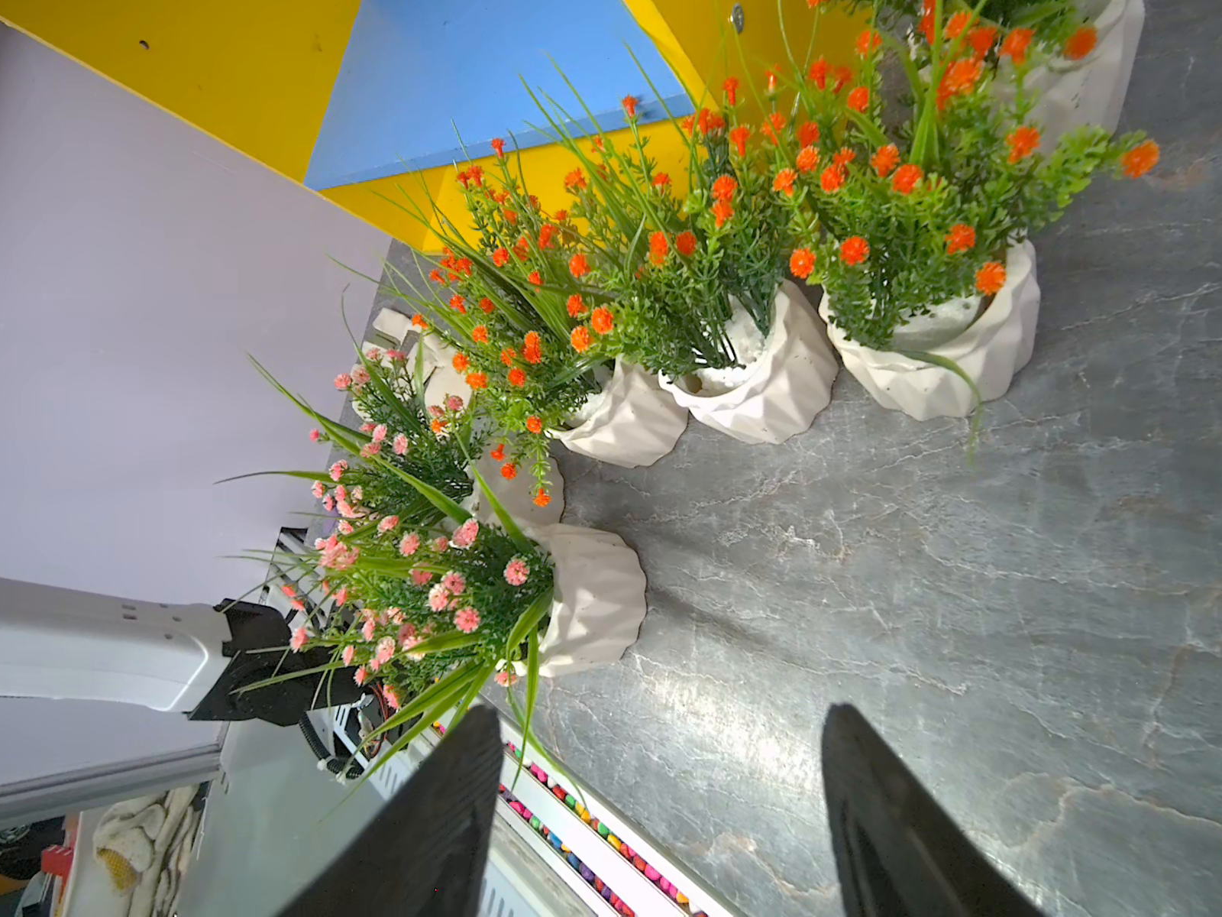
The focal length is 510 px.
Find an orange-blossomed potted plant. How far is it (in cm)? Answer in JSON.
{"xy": [914, 215], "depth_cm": 16.8}
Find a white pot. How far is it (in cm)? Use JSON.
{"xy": [914, 387], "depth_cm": 23.3}
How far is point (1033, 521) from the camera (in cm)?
24.7
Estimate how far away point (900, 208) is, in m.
0.170
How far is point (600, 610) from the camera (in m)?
0.323
